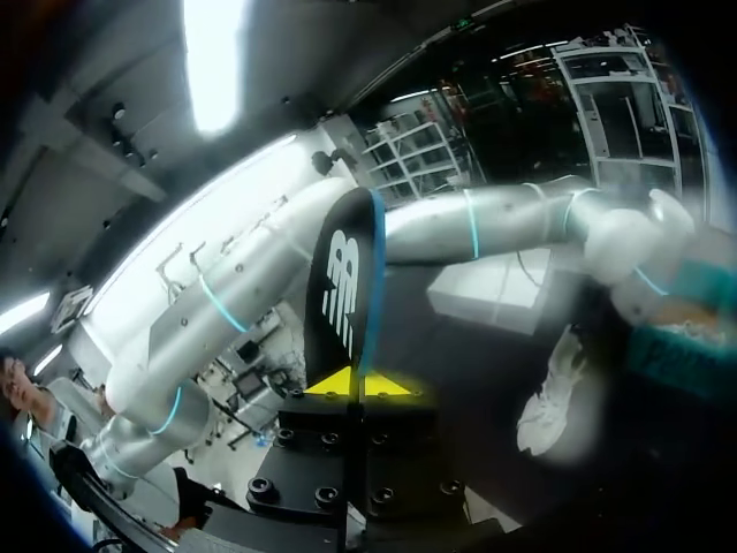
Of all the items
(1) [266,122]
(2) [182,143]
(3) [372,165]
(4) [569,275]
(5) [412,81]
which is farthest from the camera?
(3) [372,165]

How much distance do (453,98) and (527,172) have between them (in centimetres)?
184.4

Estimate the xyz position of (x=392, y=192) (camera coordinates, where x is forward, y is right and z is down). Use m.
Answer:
(5.051, 0.679, -1.893)

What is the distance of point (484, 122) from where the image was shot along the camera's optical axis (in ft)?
10.91

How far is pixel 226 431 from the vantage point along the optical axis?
1.95 m

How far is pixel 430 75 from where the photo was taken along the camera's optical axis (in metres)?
2.77

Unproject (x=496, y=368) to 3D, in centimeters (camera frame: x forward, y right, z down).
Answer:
(53.1, 35.3, 22.9)

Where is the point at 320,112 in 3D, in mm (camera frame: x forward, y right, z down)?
(4346, -876, -3648)

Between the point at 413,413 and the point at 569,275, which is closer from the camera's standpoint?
the point at 413,413

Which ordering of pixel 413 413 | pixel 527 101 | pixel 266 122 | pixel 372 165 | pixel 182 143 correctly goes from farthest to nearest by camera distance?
pixel 372 165
pixel 266 122
pixel 182 143
pixel 527 101
pixel 413 413

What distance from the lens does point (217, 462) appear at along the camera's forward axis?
1575 mm

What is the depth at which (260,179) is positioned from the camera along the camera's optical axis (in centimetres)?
412.4

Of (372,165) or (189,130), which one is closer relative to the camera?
(189,130)

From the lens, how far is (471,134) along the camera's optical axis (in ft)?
9.71

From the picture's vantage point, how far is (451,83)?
2.51 metres

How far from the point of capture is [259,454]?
1524 millimetres

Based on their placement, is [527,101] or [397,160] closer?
[527,101]

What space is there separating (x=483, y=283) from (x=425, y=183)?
404.8cm

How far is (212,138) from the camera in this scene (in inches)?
136.53

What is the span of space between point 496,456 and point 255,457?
6.576 ft

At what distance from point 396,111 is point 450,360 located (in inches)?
197.50

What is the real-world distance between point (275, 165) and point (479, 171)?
3702 millimetres

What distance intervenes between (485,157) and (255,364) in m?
4.31
